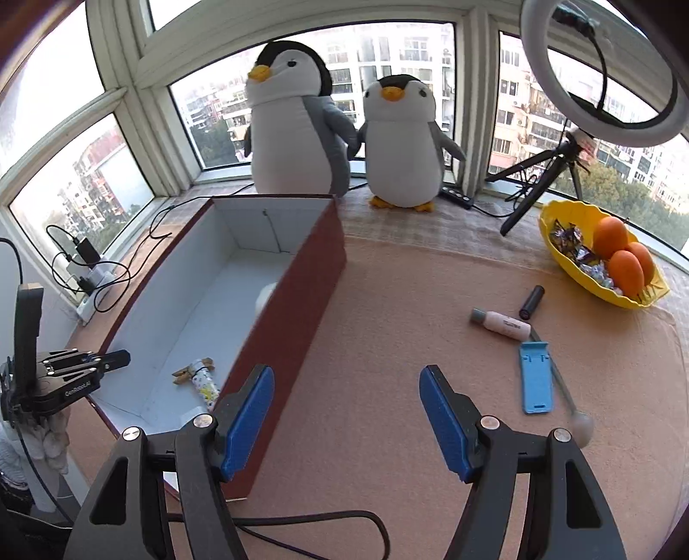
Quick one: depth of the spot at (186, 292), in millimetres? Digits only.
313
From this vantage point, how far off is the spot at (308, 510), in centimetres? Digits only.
18.3
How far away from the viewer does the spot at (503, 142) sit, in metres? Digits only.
0.342
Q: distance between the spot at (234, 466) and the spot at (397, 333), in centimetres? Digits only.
23.4
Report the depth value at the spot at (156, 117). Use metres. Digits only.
0.411
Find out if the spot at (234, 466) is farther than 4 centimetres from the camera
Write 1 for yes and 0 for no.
1
